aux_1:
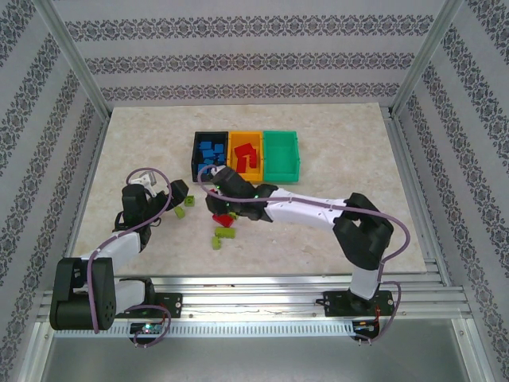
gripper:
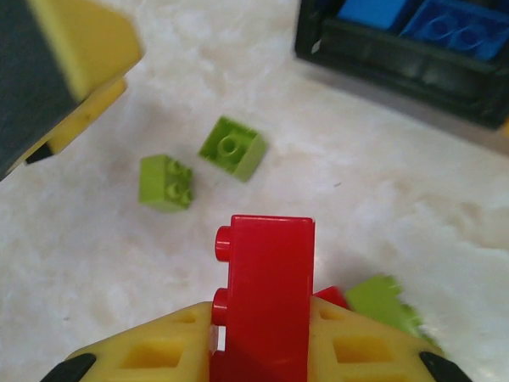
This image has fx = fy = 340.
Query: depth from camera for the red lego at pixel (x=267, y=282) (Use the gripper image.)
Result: 7.3 centimeters.
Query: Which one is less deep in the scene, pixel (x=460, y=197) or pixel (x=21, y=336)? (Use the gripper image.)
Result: Pixel (x=460, y=197).
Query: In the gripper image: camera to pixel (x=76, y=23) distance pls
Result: 9.4 centimeters.
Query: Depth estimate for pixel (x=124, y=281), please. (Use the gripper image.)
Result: 23.7 centimeters.
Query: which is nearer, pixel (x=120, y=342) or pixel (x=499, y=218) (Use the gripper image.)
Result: Pixel (x=120, y=342).
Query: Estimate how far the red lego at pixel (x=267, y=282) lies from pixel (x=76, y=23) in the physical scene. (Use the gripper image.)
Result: 8.9 centimeters.
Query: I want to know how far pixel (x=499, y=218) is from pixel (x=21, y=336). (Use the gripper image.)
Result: 33.4 centimeters.
